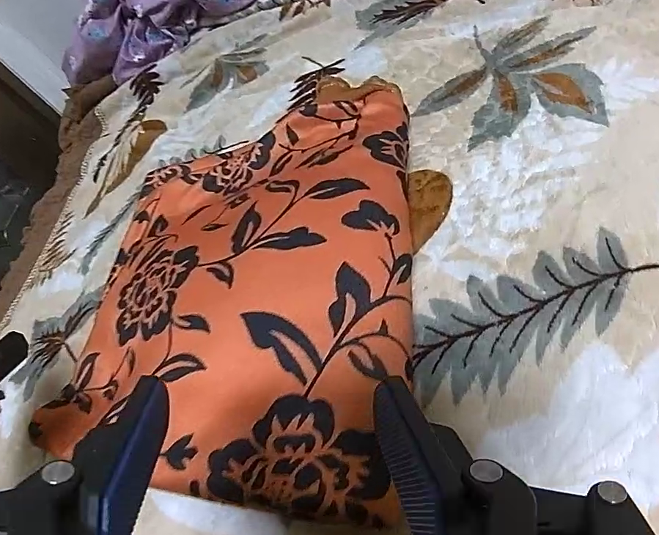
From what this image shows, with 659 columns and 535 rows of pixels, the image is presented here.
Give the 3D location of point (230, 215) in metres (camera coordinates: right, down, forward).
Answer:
(-0.063, -0.034, 0.282)

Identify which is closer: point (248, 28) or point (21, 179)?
point (248, 28)

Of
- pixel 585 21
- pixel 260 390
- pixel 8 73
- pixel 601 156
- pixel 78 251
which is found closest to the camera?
pixel 260 390

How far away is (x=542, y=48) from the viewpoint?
298 millimetres

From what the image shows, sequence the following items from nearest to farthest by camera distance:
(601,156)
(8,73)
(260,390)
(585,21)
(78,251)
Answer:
(260,390), (601,156), (585,21), (78,251), (8,73)

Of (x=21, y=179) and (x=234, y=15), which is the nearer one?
(x=234, y=15)

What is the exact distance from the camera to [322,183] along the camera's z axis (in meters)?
0.250

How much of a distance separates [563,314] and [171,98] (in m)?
0.548

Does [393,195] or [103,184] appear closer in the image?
[393,195]

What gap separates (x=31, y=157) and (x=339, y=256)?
46.29 inches

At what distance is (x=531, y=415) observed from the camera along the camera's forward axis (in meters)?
0.177

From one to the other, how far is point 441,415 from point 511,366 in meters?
0.040

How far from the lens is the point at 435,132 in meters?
0.312

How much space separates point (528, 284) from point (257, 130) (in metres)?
0.322

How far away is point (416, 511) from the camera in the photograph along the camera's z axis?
0.267 ft

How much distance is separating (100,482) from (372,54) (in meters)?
0.414

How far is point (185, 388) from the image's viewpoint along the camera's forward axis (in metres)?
0.217

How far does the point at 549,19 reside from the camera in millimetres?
310

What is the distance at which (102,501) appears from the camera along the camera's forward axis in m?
0.067

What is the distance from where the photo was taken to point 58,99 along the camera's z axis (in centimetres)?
106.0

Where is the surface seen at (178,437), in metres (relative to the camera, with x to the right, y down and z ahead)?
(-0.073, 0.085, 0.204)

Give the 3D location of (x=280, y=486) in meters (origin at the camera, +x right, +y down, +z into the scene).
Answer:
(-0.018, 0.089, 0.168)

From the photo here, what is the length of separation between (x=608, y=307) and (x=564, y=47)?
0.219m
